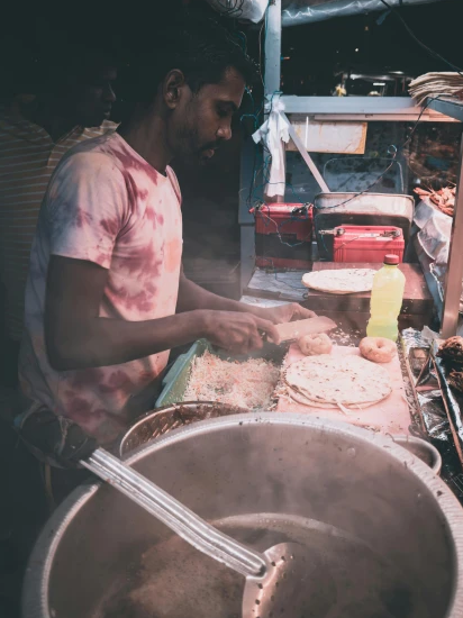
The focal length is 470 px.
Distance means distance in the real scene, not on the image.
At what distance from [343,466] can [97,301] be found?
1038mm

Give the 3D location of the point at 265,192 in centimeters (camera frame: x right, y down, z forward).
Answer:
(42, -143, 573)

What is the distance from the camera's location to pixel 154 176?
2006 mm

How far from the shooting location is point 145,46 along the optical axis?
189 centimetres

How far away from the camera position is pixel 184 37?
6.03 ft

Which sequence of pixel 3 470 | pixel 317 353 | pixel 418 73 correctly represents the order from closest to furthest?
pixel 317 353 → pixel 3 470 → pixel 418 73

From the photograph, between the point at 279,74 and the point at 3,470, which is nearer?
the point at 3,470

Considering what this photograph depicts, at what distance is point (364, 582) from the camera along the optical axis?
1.16 metres

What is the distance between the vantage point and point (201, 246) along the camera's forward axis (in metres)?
8.45

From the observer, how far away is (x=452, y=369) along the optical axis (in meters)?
2.28

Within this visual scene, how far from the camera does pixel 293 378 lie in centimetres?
239

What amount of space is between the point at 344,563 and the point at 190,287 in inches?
66.4

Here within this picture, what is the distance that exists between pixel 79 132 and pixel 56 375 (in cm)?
196

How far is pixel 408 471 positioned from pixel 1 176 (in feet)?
9.56

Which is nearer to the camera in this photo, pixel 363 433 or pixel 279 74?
pixel 363 433

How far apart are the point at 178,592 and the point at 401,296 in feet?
7.85

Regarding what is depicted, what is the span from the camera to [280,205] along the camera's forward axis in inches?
186

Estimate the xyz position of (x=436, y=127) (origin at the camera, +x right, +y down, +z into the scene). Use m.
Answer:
(2.72, -2.41, 6.07)

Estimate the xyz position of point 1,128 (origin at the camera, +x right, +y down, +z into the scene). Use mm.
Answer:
(-1442, -1137, 3009)

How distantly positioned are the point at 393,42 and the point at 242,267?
9.92 m

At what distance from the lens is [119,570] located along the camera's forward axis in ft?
4.09

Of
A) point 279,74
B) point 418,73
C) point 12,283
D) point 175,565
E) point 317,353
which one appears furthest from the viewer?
point 418,73

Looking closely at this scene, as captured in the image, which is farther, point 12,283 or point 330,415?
point 12,283
